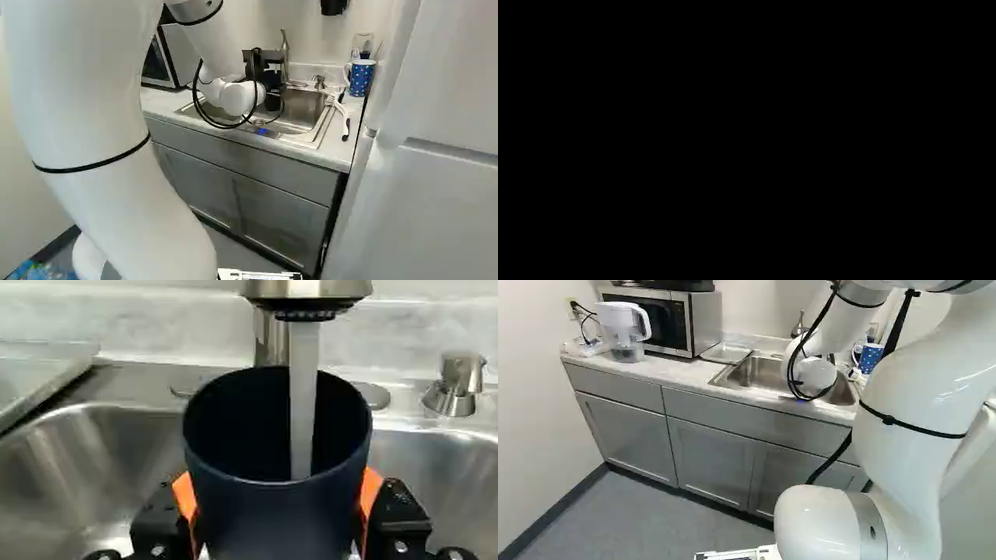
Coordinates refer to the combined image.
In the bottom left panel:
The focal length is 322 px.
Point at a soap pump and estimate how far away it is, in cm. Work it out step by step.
Pixel: (455, 382)
Edges: (445, 415), (467, 350)
Span in the image = sqrt((467 - 445)^2 + (415 - 350)^2) = 69 px
Actual span ≈ 7.0 cm
Distance = focal length * actual span / span in the image = 322 * 7.0 / 69 = 32.7 cm
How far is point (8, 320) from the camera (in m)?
0.48
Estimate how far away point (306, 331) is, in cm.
12.3
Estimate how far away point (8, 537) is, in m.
0.33
